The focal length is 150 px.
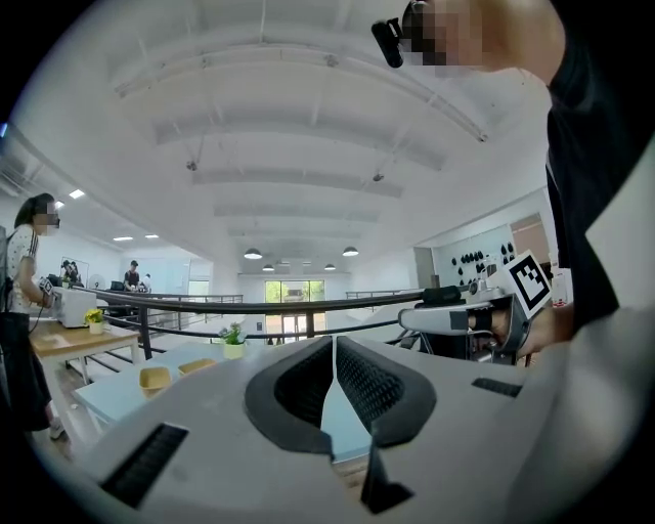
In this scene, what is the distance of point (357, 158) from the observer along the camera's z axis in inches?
114.47

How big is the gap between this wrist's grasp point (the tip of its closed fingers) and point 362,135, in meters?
3.160

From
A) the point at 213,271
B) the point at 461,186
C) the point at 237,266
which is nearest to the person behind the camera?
the point at 461,186

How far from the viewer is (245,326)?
20.696 ft

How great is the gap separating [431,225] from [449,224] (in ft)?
1.699

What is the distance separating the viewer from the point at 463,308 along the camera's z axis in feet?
0.427

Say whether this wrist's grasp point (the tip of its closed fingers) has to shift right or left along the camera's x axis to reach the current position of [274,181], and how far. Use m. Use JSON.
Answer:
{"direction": "left", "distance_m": 1.311}

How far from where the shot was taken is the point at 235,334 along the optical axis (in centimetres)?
66.6

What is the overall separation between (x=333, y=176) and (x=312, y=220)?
186.9 cm

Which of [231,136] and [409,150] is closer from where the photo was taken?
[231,136]

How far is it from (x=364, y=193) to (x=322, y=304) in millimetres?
3769

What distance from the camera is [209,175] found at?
9.188 feet

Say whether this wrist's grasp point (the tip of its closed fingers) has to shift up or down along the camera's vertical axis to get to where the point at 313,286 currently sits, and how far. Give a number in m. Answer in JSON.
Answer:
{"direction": "down", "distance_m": 1.158}

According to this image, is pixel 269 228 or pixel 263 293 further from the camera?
pixel 263 293

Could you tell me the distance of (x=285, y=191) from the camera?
3.794m

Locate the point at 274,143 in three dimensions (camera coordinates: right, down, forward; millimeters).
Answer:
(-1066, -2203, 2426)

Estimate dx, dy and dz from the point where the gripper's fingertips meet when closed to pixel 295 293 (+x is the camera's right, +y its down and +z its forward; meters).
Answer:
(-1.653, 1.473, 6.790)

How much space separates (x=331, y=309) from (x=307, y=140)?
2840 millimetres

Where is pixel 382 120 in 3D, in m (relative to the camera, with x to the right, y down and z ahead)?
(0.854, -2.346, 1.993)

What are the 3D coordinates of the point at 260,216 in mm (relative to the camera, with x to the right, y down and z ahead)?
(-2234, -1380, 4545)

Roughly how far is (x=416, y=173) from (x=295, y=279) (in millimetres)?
6152

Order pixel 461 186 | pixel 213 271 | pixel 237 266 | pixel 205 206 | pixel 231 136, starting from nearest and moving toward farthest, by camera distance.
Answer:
pixel 231 136
pixel 461 186
pixel 205 206
pixel 213 271
pixel 237 266

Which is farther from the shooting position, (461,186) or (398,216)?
(398,216)

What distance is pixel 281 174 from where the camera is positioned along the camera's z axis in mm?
3290

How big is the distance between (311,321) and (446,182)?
12.449ft

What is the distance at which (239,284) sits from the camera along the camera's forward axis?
6394 millimetres

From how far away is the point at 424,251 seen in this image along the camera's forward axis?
14.732 feet
